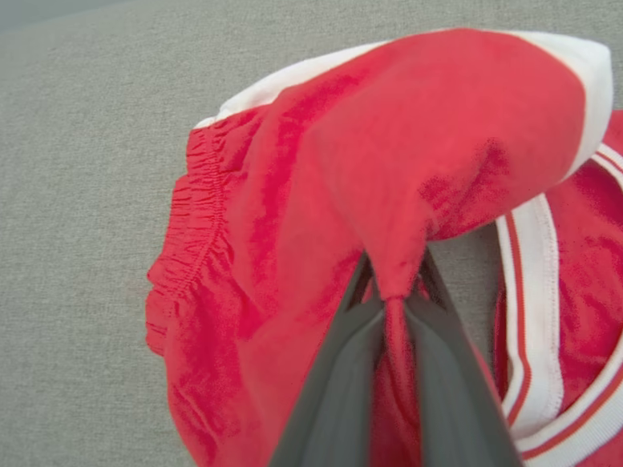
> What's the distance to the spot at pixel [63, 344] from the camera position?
Looks like 25.3 centimetres.
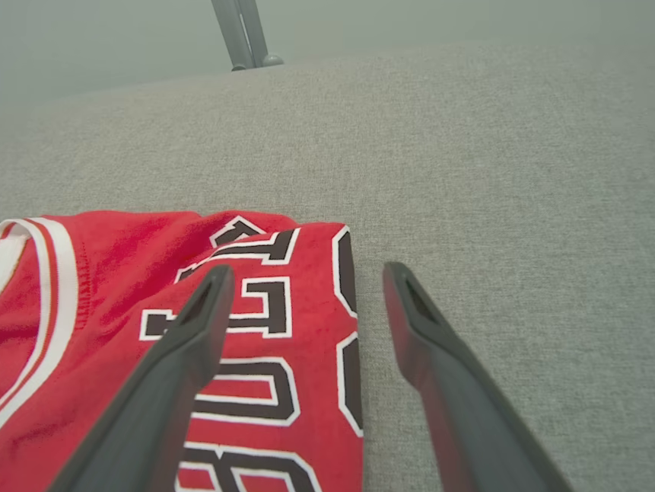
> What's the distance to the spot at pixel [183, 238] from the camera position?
Looks like 17.2 centimetres.
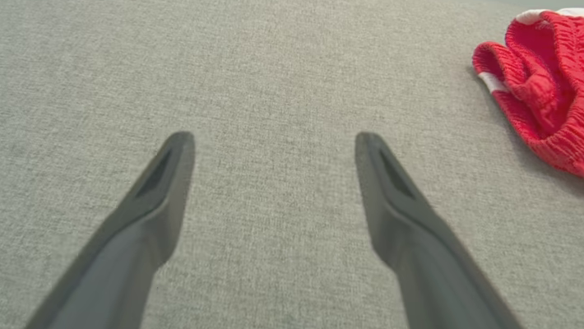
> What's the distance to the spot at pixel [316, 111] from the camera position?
Looks like 23.3 centimetres.
